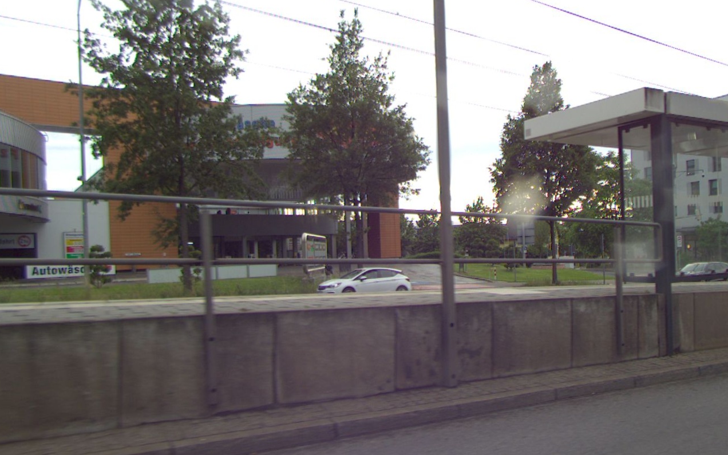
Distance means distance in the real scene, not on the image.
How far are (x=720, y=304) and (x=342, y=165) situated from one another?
800 inches

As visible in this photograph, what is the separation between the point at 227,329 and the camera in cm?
475

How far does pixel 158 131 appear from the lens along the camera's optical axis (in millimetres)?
23156

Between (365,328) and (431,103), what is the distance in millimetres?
2248

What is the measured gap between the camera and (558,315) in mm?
6415

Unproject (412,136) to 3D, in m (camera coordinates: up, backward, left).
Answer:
(4.58, -29.66, -2.58)

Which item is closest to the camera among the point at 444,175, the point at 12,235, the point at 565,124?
the point at 444,175

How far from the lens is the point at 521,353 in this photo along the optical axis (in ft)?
20.1

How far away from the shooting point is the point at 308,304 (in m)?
5.09

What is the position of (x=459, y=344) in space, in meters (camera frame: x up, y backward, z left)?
(-1.17, -5.77, -1.01)

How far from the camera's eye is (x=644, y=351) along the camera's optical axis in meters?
7.08

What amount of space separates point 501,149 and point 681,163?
5055cm

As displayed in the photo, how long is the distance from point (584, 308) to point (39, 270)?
42816 mm

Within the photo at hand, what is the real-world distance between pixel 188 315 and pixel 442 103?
10.1 feet

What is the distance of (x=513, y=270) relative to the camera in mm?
43888

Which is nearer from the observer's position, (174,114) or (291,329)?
(291,329)

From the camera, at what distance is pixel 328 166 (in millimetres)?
26543

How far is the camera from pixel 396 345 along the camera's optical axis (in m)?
5.45

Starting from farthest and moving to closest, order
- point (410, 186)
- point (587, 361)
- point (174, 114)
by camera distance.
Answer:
point (410, 186) > point (174, 114) > point (587, 361)

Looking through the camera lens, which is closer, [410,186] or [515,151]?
[410,186]

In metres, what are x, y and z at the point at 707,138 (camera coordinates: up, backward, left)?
(1.55, -9.81, -6.23)

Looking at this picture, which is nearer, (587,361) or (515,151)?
(587,361)

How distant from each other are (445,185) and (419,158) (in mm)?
25080
